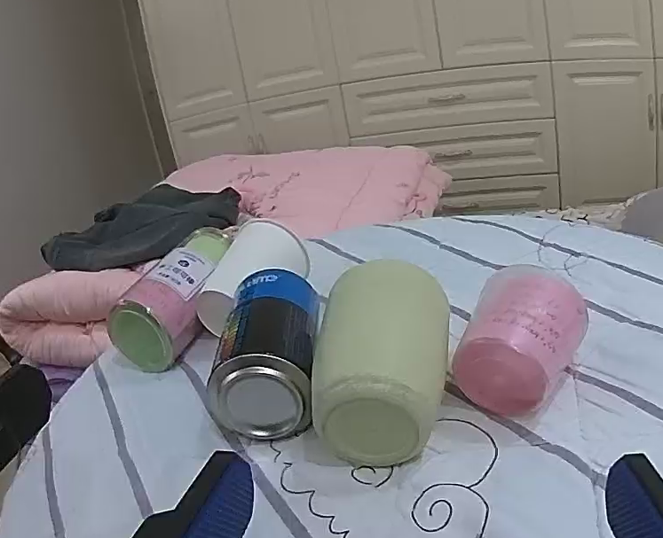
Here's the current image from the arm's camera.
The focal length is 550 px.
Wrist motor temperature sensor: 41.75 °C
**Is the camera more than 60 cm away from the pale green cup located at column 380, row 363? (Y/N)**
N.

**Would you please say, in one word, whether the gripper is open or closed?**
Open

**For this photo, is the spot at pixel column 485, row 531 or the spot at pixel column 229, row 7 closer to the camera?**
The closer one is the spot at pixel column 485, row 531.

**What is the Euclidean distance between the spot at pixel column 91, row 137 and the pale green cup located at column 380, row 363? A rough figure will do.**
It's about 343 cm.

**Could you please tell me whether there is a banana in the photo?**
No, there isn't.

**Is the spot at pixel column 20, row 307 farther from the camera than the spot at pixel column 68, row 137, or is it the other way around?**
The spot at pixel column 68, row 137 lies farther out.

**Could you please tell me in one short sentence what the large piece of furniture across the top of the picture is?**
It is a cream-coloured cabinet with panelled doors and drawers.

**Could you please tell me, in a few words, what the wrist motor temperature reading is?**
41.75 °C

